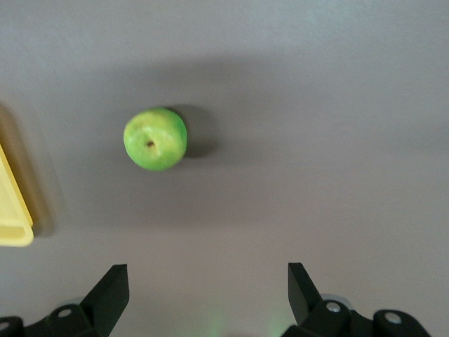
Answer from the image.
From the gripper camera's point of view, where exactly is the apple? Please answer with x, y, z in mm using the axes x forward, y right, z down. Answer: (332, -86, -38)
